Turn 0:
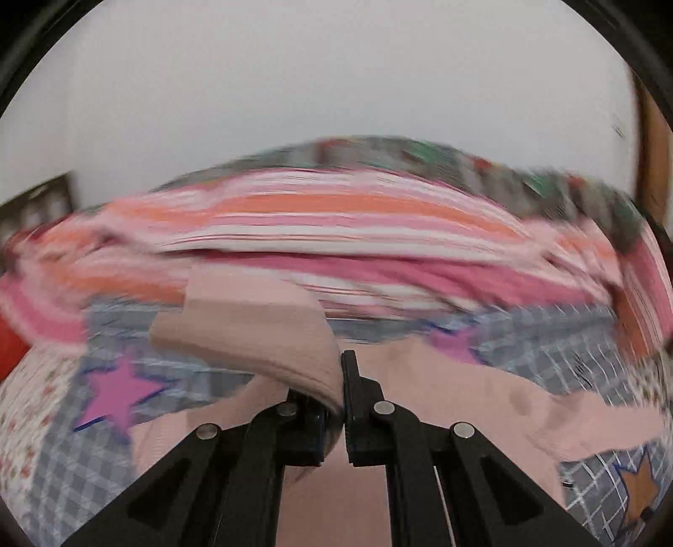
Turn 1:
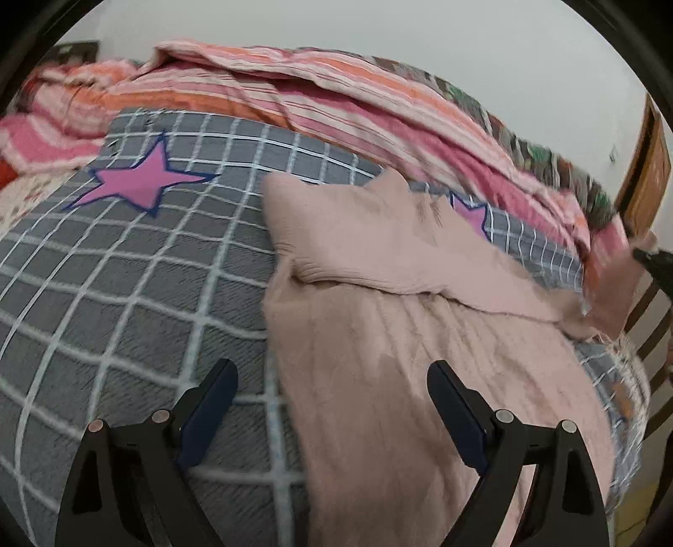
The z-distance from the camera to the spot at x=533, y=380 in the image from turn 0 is 10.7 in.
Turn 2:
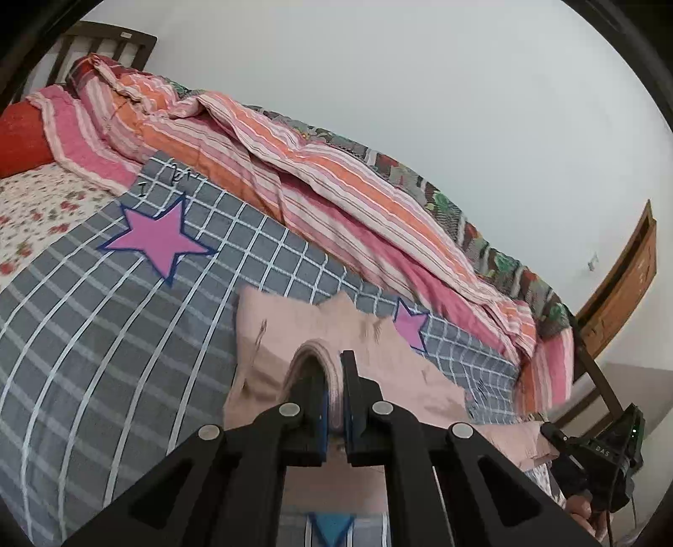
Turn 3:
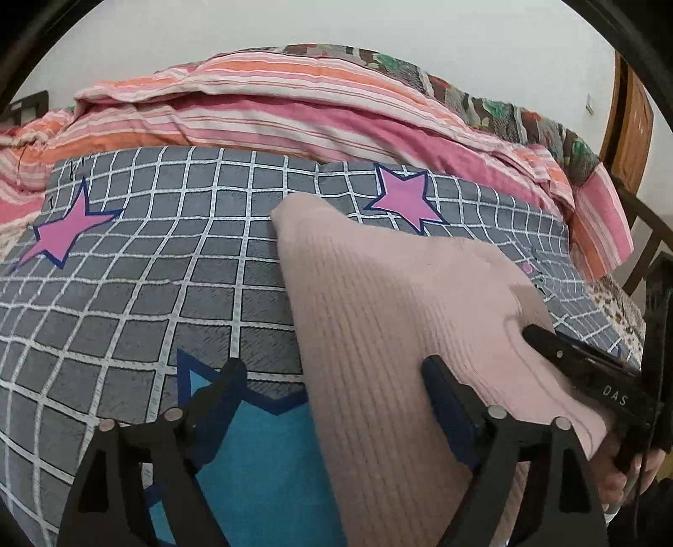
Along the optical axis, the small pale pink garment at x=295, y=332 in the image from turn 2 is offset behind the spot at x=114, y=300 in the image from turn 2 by 4.6 in.
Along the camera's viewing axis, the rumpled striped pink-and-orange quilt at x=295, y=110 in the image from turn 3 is 11.1 in out.
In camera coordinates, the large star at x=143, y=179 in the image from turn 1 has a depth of 8.3 in.
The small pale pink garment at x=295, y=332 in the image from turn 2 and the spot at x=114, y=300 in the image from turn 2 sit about 8.7 in from each other.
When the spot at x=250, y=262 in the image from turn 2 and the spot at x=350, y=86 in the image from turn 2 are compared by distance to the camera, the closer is the spot at x=250, y=262 in the image from turn 2.
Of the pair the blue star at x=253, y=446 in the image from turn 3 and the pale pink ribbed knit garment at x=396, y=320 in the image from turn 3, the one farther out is the pale pink ribbed knit garment.
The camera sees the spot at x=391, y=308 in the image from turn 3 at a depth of 5.2 in.
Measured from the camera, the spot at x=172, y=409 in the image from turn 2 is 6.7 in away.
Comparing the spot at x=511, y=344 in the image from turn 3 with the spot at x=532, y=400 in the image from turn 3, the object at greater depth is the spot at x=511, y=344 in the image from turn 3.
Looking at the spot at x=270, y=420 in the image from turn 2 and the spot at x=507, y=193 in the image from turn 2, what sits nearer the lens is the spot at x=270, y=420 in the image from turn 2.
